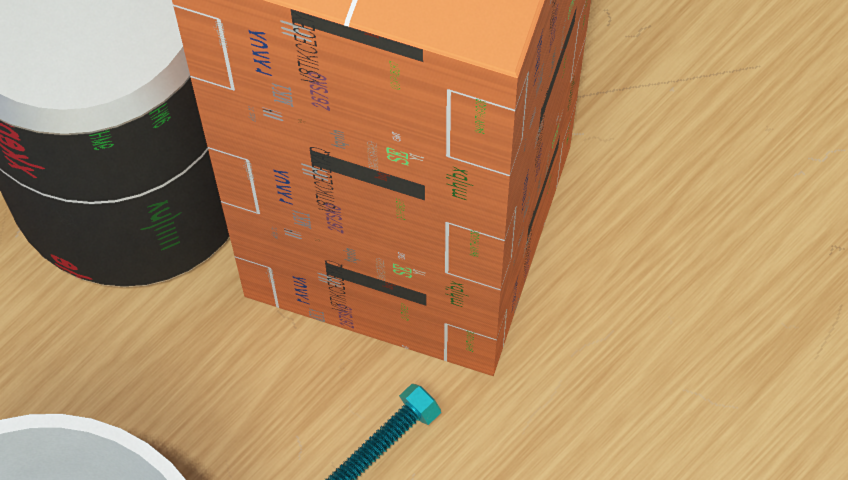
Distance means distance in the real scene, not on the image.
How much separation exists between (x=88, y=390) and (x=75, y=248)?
0.141 feet

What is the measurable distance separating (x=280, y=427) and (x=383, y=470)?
0.029 m

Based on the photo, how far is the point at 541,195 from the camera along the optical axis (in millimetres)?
630

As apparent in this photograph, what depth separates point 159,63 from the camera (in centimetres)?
56.1

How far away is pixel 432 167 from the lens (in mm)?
527

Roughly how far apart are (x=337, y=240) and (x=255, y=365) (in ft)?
0.262

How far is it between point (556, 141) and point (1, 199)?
0.507 ft

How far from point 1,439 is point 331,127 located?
106 mm

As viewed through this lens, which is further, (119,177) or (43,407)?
(43,407)

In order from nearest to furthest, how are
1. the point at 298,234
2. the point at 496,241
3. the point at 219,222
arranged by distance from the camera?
the point at 496,241
the point at 298,234
the point at 219,222

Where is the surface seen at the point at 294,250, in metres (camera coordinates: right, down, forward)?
(-0.031, 0.002, 0.616)

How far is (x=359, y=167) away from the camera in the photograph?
0.543 meters

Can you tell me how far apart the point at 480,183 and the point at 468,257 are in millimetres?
52

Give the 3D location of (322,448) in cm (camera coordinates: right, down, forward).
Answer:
(-2.6, 5.3, 65.9)

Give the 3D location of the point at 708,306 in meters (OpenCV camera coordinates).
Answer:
(0.074, 0.017, 0.670)

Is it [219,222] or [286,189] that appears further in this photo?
[219,222]

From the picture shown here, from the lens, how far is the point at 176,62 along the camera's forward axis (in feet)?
1.843

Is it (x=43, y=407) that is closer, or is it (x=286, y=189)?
(x=286, y=189)

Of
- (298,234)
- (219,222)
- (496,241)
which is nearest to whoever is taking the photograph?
(496,241)

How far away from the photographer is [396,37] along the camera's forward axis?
0.469 m

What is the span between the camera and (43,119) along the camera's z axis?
1.834 feet

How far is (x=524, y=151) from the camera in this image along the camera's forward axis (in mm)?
535

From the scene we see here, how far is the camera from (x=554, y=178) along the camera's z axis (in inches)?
25.92
